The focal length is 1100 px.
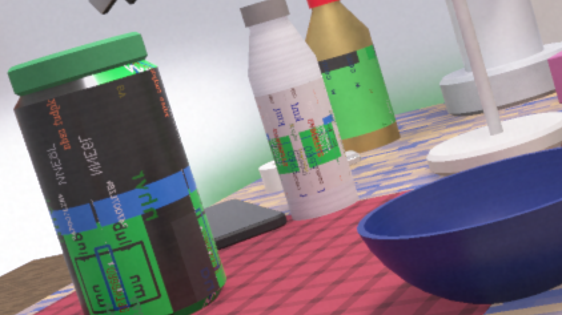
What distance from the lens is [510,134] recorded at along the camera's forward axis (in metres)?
0.709

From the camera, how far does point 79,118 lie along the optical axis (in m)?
0.537

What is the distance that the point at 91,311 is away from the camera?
1.844 feet

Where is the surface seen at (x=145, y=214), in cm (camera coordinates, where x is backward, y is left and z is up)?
(-54.6, 6.5, -2.8)

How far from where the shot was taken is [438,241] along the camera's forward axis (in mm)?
390

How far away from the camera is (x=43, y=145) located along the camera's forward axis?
54.7 cm

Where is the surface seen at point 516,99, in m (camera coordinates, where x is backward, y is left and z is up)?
(-0.932, -0.201, 0.050)

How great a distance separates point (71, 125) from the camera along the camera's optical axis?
1.765 feet

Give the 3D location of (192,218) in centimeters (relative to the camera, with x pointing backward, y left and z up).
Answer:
(-56.3, 4.4, -3.1)

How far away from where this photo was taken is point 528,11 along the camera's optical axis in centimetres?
96.0

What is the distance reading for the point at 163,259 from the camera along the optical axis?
1.801 feet

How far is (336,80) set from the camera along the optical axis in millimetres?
936
